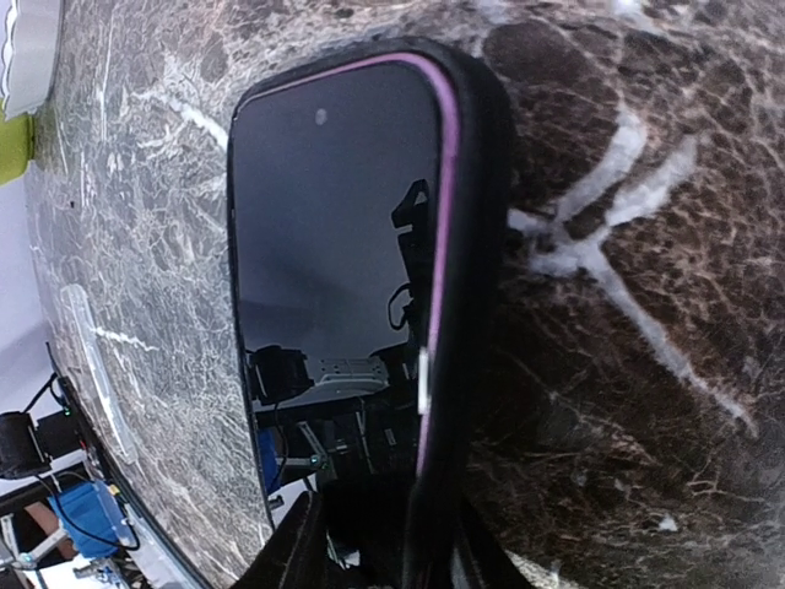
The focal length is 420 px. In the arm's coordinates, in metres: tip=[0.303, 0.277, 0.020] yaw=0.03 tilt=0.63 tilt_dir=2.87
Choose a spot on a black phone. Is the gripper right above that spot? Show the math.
Black phone: at (331, 244)
Spot straight below the gripper: (382, 509)
Error right in the picture ~ -0.004 m
Error up in the picture ~ 0.064 m
Picture right, in the arm's axes = (cos(yaw), sin(yaw)) = (cos(0.03), sin(0.03)) = (1.000, 0.030)
Picture up, in the arm's axes = (-sin(yaw), cos(yaw)) = (-0.030, 1.000)
Move = error right * picture right + error up * picture up = -0.004 * (1.000, 0.030) + 0.064 * (-0.030, 1.000) = (-0.006, 0.064) m
Target = tip + move = (0.303, 0.277) + (-0.006, 0.064) = (0.297, 0.341) m
Distance to move = sqrt((-0.006)**2 + 0.064**2) = 0.064 m
Lined up (within 0.02 m)? 0.064 >= 0.02, so no
